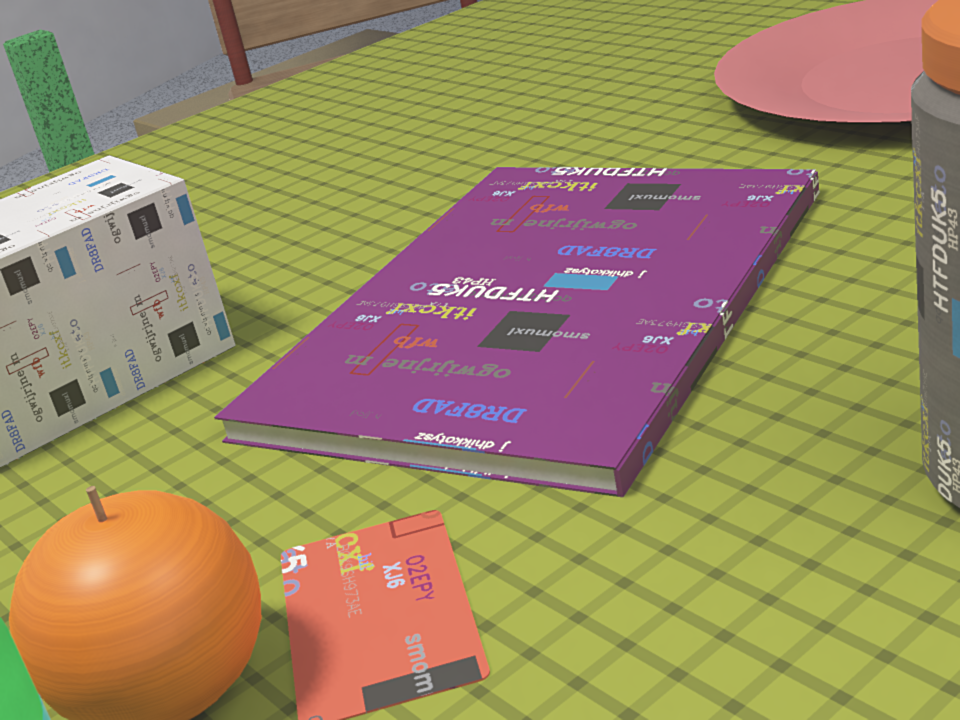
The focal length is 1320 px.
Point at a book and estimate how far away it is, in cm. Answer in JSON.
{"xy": [534, 327], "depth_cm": 51.5}
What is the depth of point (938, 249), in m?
0.348
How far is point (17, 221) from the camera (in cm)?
53.0
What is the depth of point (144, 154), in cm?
85.2
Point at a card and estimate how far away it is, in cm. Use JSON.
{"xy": [378, 619], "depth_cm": 39.3}
